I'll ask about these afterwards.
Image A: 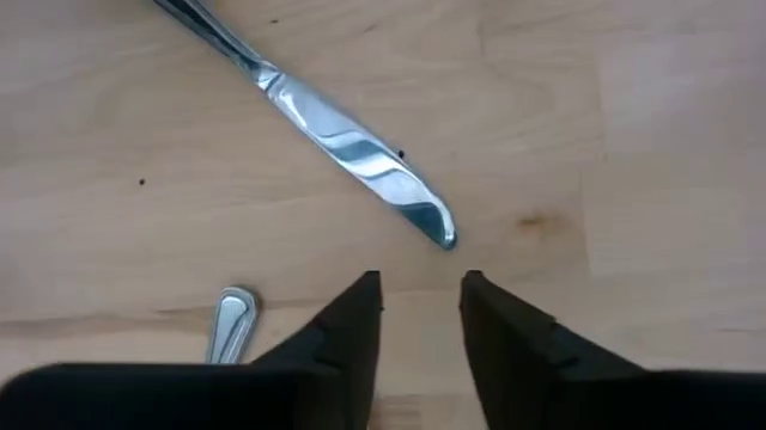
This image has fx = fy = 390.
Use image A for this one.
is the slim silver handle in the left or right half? Left
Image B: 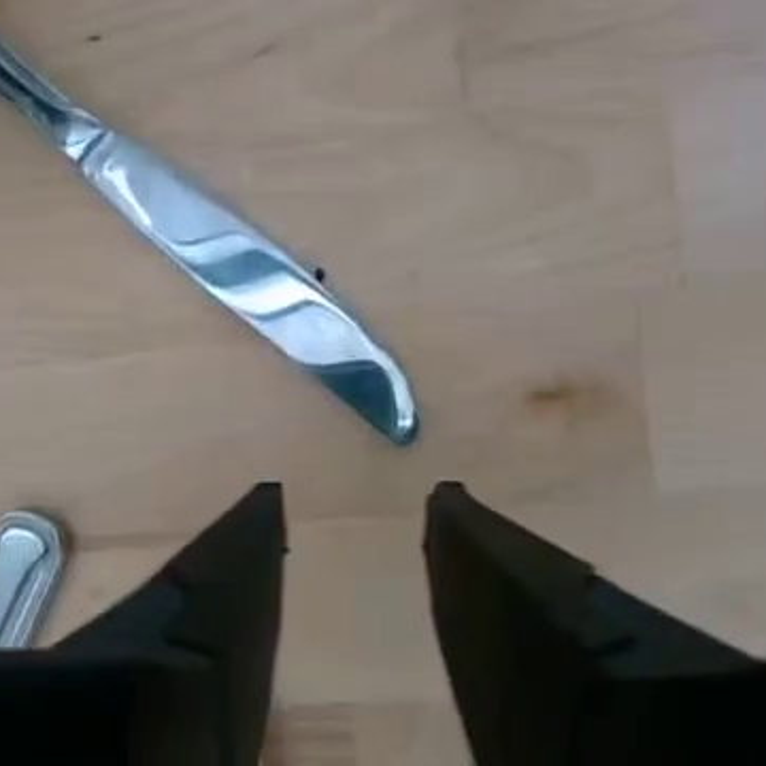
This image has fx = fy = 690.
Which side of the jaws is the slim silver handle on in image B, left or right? Left
